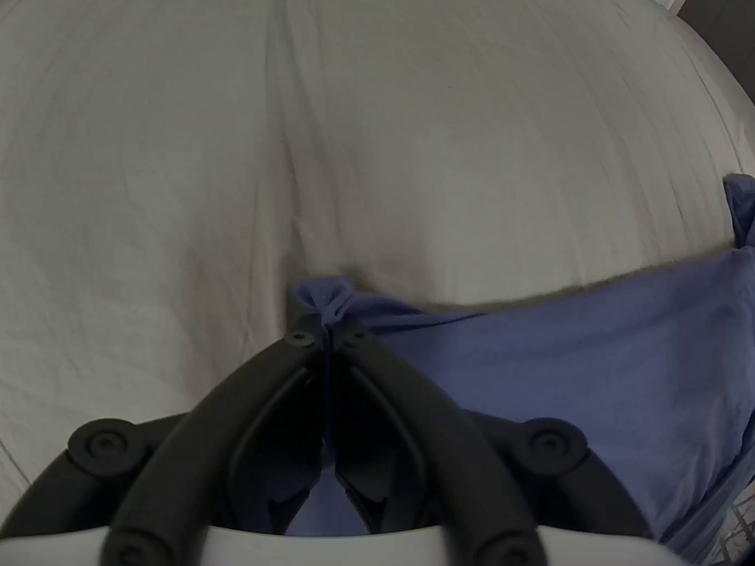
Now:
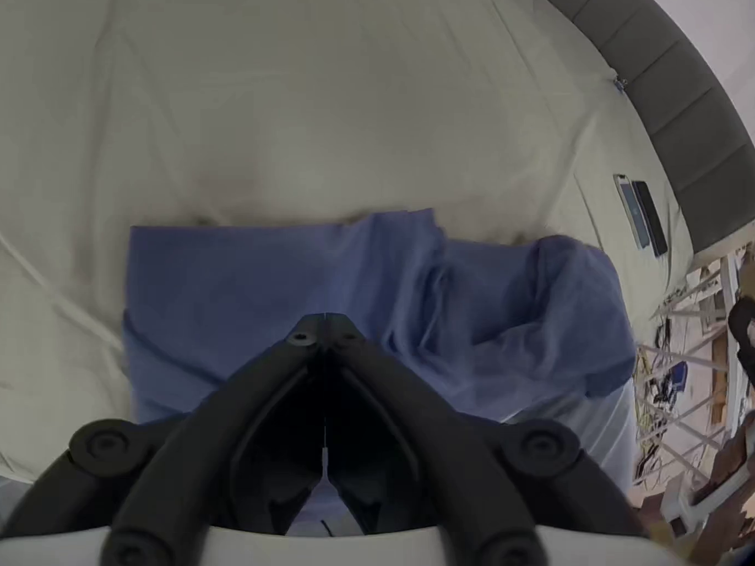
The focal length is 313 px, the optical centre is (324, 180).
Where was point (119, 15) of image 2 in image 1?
[289, 229]
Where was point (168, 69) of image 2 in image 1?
hidden
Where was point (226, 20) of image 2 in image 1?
[544, 253]
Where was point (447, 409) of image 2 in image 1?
on the gripper
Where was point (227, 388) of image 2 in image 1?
on the gripper
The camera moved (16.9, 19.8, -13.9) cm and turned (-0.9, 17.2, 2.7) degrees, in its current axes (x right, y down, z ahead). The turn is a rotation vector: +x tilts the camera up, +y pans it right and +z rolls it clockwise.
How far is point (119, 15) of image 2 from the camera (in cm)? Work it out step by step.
In image 1: (289, 229)
Lens distortion: too large to triangulate
Depth ≈ 25.8 cm
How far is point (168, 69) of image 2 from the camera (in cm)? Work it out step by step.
In image 1: hidden, so can't triangulate
Depth ≈ 24.1 cm
